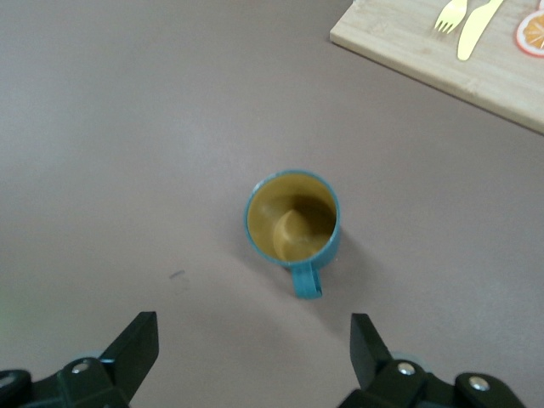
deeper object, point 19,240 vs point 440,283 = Point 19,240.
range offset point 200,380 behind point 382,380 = 25cm.
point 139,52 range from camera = 52cm.
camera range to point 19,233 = 46cm.
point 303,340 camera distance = 34cm.
